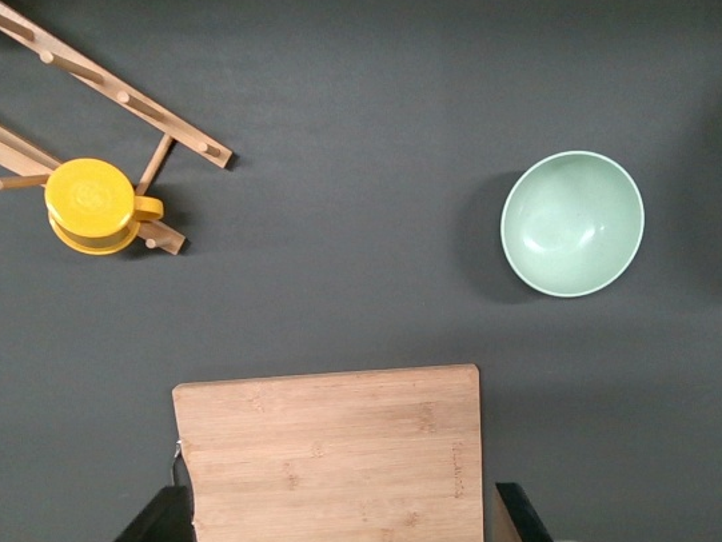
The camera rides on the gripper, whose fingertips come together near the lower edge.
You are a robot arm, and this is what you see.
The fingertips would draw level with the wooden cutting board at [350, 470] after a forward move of 403 mm.
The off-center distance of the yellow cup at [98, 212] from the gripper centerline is 224 mm to the left.
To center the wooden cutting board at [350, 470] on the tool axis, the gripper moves 20 mm to the left and 140 mm down.
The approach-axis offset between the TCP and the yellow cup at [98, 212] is 280 mm.
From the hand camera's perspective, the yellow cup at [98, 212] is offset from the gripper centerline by 130 mm up.
